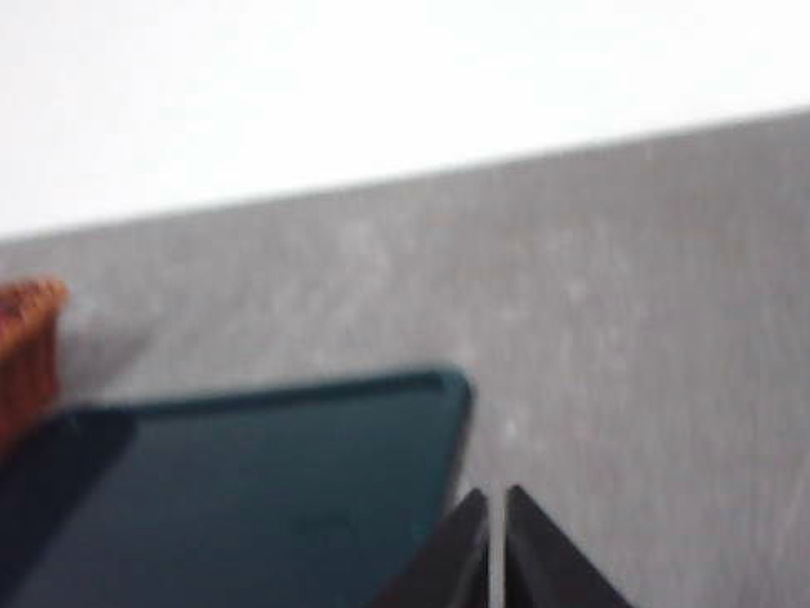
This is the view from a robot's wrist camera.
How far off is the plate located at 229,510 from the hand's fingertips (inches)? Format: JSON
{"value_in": 10.4}

